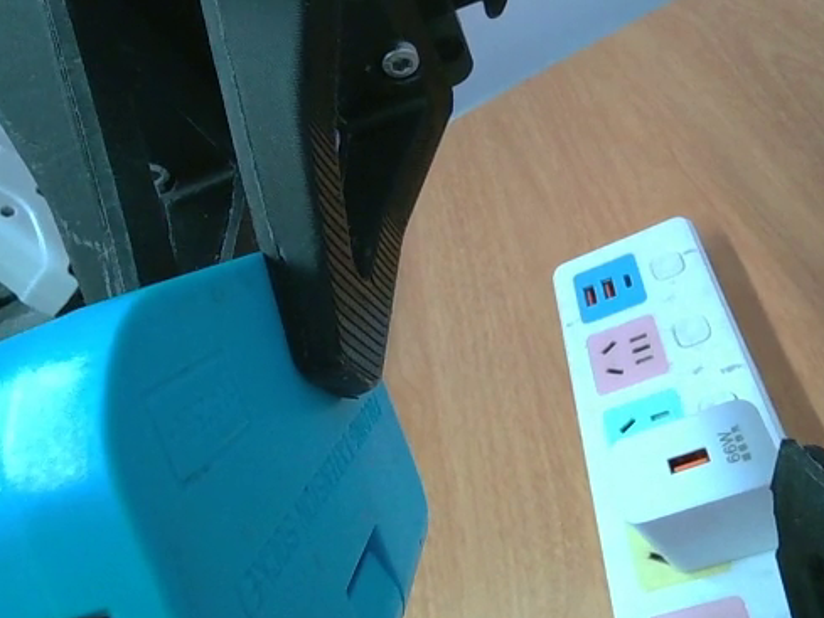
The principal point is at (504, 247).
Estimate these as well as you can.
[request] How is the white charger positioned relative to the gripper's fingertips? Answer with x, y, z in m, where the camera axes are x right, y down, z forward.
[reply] (0.058, 0.035, 0.100)
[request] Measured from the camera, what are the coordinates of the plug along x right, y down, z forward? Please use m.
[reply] (-0.026, 0.019, 0.052)
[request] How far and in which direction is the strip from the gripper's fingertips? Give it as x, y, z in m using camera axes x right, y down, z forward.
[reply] (0.067, -0.013, 0.226)
